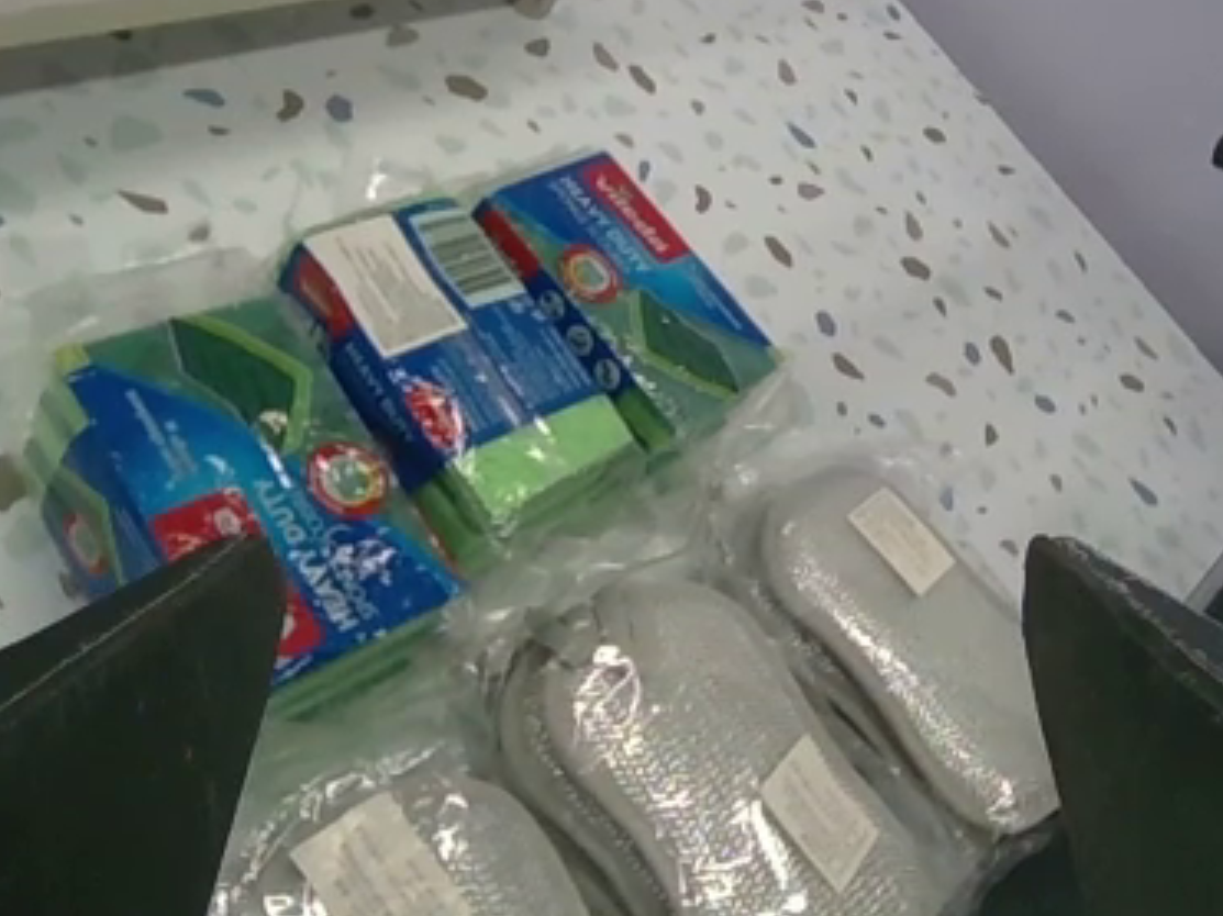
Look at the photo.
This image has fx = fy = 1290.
the barcode-up pack at <502, 436> longest dimension ... 12cm
depth at the barcode-up pack at <502, 436> ... 41cm
